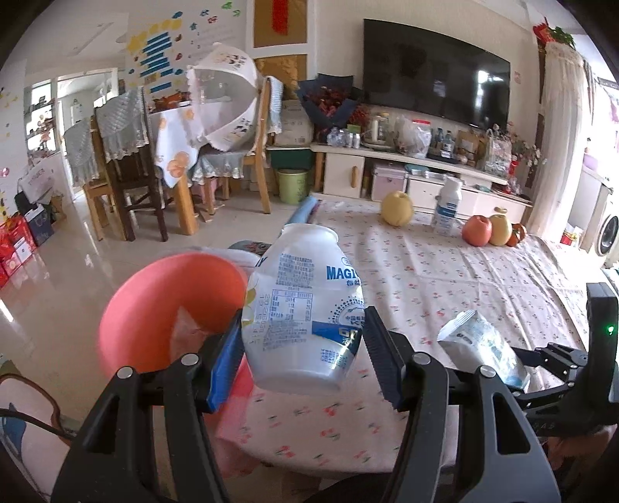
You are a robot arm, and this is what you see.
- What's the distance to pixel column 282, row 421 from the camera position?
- ~190 mm
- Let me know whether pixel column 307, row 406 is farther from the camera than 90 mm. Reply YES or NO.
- YES
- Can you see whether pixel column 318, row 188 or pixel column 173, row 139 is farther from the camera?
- Pixel column 318, row 188
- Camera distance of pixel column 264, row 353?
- ~87 mm
